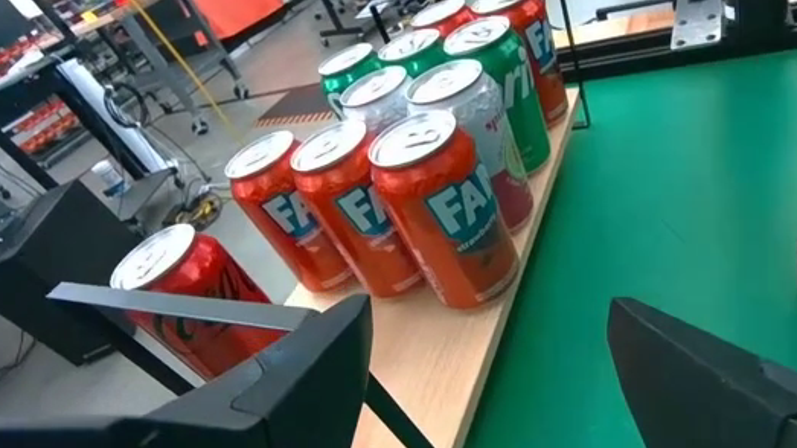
Q1. A person facing the same way as the camera: which side of the Sprite can located at (x=483, y=41) is the red can located at (x=179, y=264) on for them, left or right?
A1. Left.

Q2. If the Sprite can located at (x=483, y=41) tows the red can located at (x=179, y=264) behind it, which way is the pair heading in the image, right or left?
A2. Right.

Q3. Trimming the picture strip by strip from its top, does the red can located at (x=179, y=264) survive longer than the Sprite can located at (x=483, y=41)?
A3. Yes.

